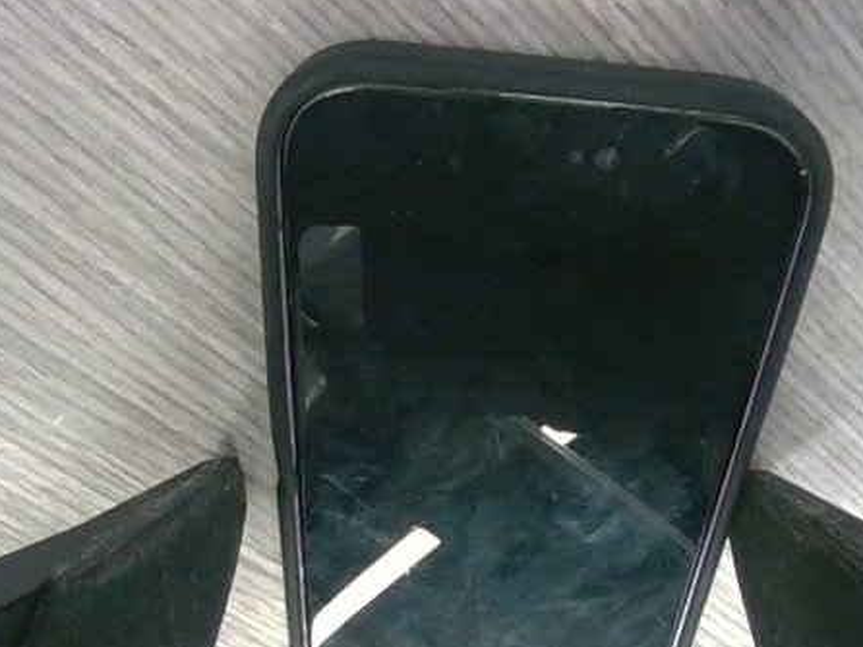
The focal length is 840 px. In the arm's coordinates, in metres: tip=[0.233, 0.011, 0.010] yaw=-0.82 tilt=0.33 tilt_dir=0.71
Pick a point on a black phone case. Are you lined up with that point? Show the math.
Black phone case: at (364, 62)
Where the gripper would land: (481, 486)
Gap right in the picture ≈ -0.015 m
Gap up in the picture ≈ 0.072 m
Picture right, in the arm's axes = (cos(yaw), sin(yaw)) = (cos(-0.82), sin(-0.82)) = (0.682, -0.731)
Picture up, in the arm's axes = (-sin(yaw), cos(yaw)) = (0.731, 0.682)
Move = gap right × picture right + gap up × picture up = -0.015 × (0.682, -0.731) + 0.072 × (0.731, 0.682) = (0.042, 0.060) m
New position = tip + move = (0.233, 0.011) + (0.042, 0.060) = (0.275, 0.071) m
Distance to move = √(0.042² + 0.060²) = 0.073 m
Lined up (within 0.02 m)? 0.073 ≥ 0.02, so no
